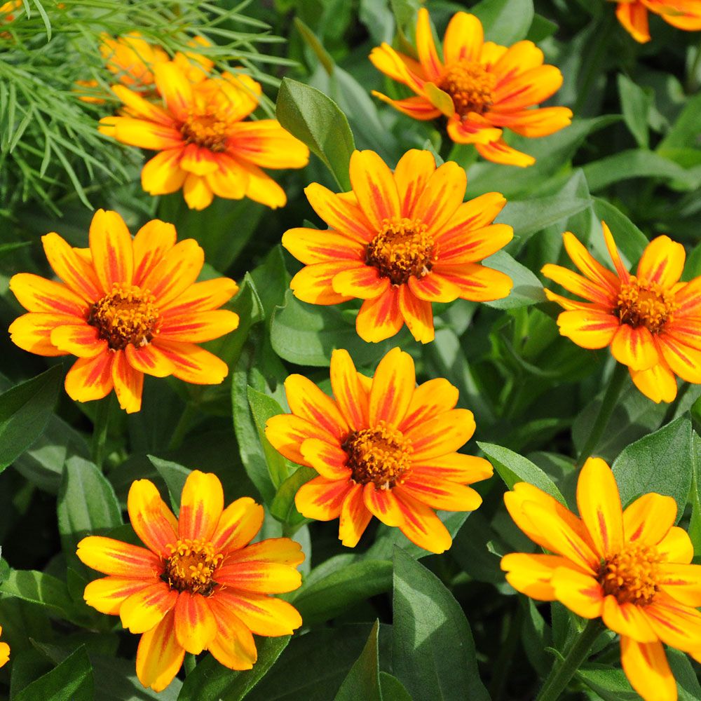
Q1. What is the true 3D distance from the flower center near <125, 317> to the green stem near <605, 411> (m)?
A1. Straight-line distance, the flower center near <125, 317> to the green stem near <605, 411>: 0.113 meters.

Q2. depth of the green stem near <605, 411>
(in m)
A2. The z-distance from the camera to the green stem near <605, 411> is 0.343 meters.

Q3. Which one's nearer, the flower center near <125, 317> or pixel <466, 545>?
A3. Comparing the flower center near <125, 317> with pixel <466, 545>, the nearer to the camera is the flower center near <125, 317>.

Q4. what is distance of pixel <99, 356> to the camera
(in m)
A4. Seen from the camera, pixel <99, 356> lies at a depth of 0.310 meters.

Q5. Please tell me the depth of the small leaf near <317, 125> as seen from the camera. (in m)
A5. The small leaf near <317, 125> has a depth from the camera of 0.334 meters.

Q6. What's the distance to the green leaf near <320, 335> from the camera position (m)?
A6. The estimated depth of the green leaf near <320, 335> from the camera is 0.353 meters.

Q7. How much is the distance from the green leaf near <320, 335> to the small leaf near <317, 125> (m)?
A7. Taking depth into account, the green leaf near <320, 335> and the small leaf near <317, 125> are 0.051 meters apart.

